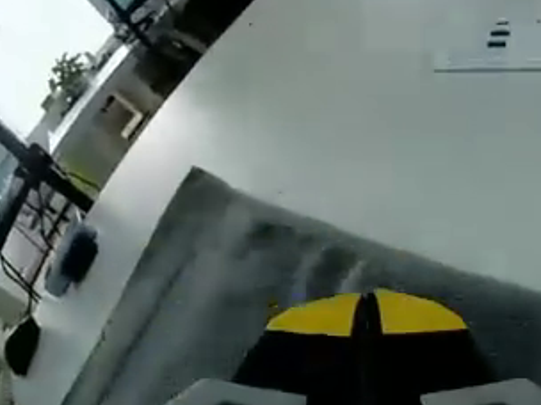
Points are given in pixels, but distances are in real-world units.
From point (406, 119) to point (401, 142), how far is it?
0.056 feet

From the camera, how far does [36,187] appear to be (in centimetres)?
69.0

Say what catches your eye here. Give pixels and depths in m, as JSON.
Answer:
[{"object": "white table", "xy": [477, 190], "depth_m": 0.144}]

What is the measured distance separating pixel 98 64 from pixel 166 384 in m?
3.114

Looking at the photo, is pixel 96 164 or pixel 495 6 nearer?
pixel 495 6

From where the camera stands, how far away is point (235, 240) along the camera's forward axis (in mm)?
241

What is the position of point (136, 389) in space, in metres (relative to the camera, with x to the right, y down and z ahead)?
(-0.100, 0.135, 0.232)

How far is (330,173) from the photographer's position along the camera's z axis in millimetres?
216

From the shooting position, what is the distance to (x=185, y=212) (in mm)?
305

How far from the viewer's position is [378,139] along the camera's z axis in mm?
203

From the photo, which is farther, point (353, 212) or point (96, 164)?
point (96, 164)

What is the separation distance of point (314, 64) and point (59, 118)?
9.750ft

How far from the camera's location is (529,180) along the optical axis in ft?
0.418

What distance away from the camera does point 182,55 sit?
197.7cm

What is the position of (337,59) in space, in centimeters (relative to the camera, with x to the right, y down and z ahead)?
(5.2, -11.5, 28.3)

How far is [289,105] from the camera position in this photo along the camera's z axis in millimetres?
293

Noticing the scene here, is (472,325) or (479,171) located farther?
(479,171)

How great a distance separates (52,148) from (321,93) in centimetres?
195.3
